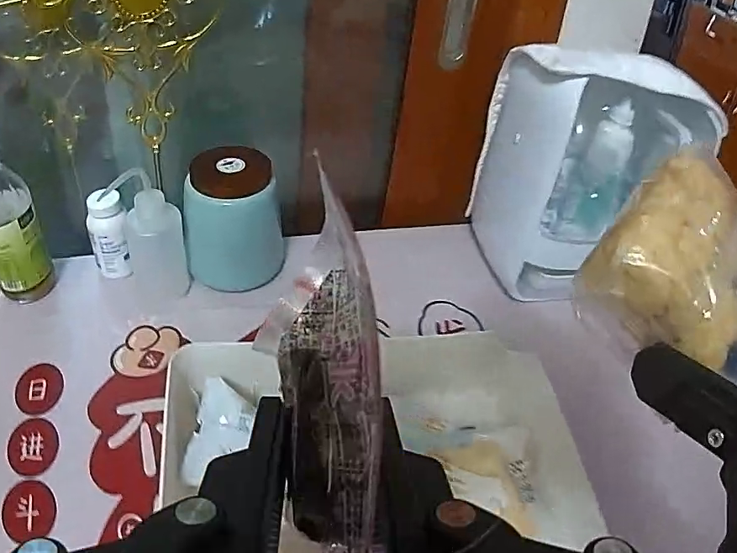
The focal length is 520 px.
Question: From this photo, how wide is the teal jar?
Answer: Roughly 100 mm

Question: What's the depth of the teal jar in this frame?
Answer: Roughly 513 mm

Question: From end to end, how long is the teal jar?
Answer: Roughly 160 mm

